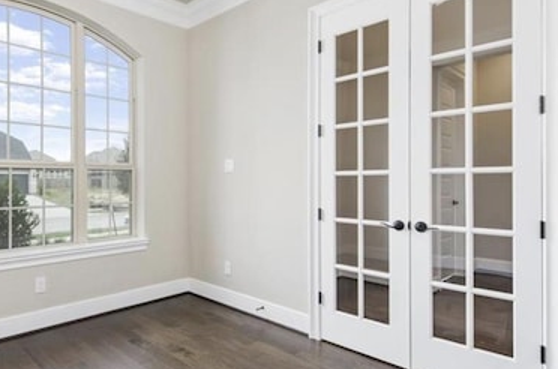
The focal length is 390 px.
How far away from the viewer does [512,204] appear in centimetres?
242

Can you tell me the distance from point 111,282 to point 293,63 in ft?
8.18

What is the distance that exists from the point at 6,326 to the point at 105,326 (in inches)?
29.6

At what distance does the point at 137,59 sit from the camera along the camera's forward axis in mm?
3715

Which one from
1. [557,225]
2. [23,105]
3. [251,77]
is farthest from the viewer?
[251,77]

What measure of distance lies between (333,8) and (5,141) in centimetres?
272

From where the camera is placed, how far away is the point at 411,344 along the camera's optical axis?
268 cm

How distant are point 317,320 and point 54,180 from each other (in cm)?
244

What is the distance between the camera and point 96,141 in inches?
133

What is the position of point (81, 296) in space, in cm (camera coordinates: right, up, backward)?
(-173, -98, -314)

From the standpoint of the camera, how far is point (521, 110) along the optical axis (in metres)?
2.35

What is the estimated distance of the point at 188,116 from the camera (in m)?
4.11

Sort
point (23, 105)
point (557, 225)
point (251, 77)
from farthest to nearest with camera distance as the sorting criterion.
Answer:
point (251, 77) → point (23, 105) → point (557, 225)

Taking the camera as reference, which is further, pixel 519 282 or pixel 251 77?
pixel 251 77

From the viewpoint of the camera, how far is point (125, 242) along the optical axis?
3.48 meters

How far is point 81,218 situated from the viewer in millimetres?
3231

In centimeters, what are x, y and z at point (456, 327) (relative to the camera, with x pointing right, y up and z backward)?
(103, -87, -261)

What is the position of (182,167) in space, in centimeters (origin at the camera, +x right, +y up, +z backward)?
(-105, 18, -406)

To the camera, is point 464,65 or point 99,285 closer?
point 464,65

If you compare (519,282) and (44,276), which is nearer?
(519,282)

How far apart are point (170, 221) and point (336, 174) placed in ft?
6.05

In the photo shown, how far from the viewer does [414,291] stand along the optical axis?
2.68 m

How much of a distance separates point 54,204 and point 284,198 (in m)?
1.97
